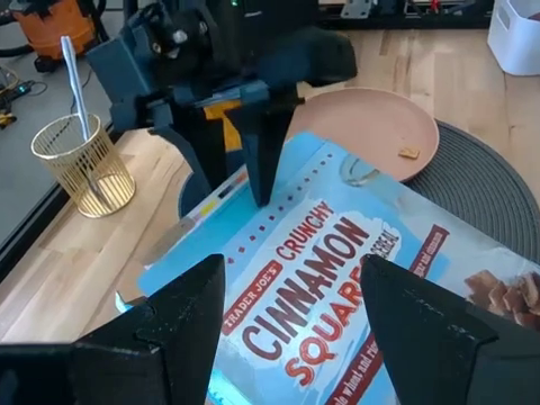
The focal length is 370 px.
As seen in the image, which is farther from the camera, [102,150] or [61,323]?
[102,150]

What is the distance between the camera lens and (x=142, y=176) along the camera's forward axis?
0.500 meters

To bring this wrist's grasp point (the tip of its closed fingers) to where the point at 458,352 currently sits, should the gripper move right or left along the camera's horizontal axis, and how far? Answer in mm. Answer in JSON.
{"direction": "right", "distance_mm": 25}

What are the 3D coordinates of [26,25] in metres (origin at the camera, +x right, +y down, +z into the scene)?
(-1.736, -1.263, 2.539)

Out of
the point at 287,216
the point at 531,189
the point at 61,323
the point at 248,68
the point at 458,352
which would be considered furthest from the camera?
the point at 531,189

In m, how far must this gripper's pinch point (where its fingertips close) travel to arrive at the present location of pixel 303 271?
0.139

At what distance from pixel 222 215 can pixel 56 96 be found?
2.730 meters

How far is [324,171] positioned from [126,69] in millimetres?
166

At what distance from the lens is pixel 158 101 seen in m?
0.273

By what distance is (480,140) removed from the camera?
46.0 centimetres

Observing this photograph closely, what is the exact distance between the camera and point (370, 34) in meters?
0.675

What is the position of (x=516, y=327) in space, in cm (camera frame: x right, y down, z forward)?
(4.3, 2.2, 6.4)

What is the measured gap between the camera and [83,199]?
17.36 inches

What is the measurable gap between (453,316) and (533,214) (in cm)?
38.8

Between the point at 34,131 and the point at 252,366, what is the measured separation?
2.547 metres

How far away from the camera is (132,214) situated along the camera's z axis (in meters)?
0.452

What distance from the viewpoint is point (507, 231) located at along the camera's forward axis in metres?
0.367

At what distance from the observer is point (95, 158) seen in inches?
16.63

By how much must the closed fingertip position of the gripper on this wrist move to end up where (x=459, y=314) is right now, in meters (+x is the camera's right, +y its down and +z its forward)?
(0.028, 0.001, -0.041)

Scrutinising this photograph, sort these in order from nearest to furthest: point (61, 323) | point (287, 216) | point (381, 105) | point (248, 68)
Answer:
point (248, 68), point (287, 216), point (61, 323), point (381, 105)

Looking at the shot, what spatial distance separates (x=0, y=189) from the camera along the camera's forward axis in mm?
1895

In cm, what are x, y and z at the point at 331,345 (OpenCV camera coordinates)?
(3.7, 8.6, 21.8)

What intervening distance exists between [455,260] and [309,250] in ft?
0.333

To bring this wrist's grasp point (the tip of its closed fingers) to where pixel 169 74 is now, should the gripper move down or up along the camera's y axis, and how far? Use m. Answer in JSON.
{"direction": "up", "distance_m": 0.093}

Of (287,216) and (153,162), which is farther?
(153,162)

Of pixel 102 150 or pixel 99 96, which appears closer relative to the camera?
pixel 102 150

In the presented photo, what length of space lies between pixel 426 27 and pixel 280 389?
0.680 m
